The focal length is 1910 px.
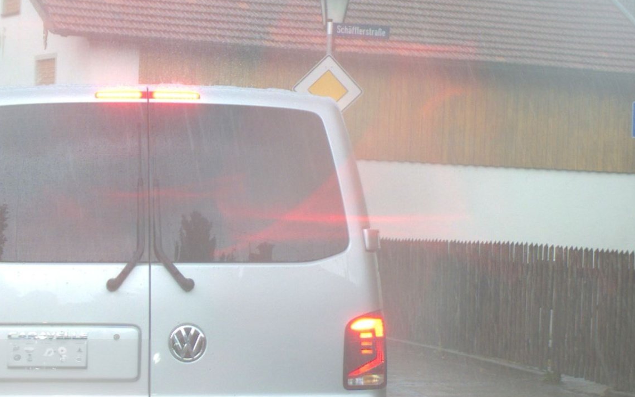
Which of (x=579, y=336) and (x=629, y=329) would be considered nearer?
(x=629, y=329)

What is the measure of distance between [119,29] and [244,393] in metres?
31.3

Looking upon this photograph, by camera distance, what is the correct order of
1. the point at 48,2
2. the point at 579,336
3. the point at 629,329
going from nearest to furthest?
the point at 629,329
the point at 579,336
the point at 48,2

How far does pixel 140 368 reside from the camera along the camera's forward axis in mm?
6694

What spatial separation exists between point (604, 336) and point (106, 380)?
27.5 ft

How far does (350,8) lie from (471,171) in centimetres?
436

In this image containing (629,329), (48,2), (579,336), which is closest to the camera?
(629,329)

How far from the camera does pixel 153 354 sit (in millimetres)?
6587

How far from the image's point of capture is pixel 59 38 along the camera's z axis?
3994 cm

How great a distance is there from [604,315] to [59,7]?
24704mm

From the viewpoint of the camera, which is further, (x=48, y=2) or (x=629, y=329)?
(x=48, y=2)

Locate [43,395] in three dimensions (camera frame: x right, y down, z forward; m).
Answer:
(-0.96, 0.68, 6.63)

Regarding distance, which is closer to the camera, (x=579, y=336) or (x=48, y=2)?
(x=579, y=336)

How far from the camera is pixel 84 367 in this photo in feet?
21.8

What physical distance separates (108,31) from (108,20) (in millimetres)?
361

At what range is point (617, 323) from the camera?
46.4 ft

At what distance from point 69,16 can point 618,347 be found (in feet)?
80.7

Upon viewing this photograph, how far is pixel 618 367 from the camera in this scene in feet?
46.6

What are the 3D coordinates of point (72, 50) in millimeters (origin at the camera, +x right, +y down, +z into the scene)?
(-5067, -3032, 39375)

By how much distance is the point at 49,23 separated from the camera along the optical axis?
4042cm

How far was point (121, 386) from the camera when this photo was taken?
6.63 m

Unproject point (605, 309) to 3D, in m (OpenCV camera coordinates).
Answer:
(2.18, 0.83, 14.53)

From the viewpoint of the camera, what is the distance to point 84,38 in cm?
3888
